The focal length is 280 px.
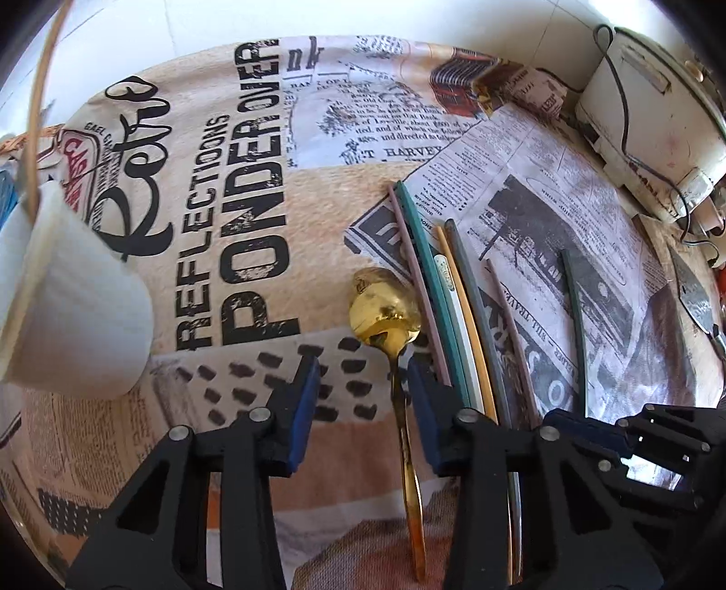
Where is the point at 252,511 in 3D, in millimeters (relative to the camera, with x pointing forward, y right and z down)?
(43, -24, 47)

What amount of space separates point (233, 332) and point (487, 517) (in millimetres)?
130

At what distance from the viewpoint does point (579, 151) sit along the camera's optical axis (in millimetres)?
243

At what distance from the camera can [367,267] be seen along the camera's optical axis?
149mm

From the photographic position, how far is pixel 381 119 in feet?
0.659

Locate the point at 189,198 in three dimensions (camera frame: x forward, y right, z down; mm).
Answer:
(157, -120, -65)

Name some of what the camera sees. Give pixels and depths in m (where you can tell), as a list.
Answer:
- metal blade [694,295]
- white cup [77,309]
- white appliance [645,105]
- gold spoon [384,313]: 0.128 m

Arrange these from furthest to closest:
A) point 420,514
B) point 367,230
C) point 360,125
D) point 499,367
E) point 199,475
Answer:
point 360,125
point 367,230
point 499,367
point 420,514
point 199,475

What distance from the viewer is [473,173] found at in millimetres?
187

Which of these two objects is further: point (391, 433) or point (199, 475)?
point (391, 433)

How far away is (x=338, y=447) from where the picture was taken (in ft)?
0.370

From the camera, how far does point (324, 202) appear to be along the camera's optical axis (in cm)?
16.3

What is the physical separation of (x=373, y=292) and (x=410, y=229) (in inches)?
1.95

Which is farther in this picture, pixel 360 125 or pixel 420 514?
pixel 360 125

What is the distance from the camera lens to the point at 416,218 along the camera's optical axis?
6.21 inches

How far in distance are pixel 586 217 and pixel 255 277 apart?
0.908ft

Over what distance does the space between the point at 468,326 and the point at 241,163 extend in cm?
18.3

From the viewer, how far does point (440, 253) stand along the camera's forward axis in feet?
0.516
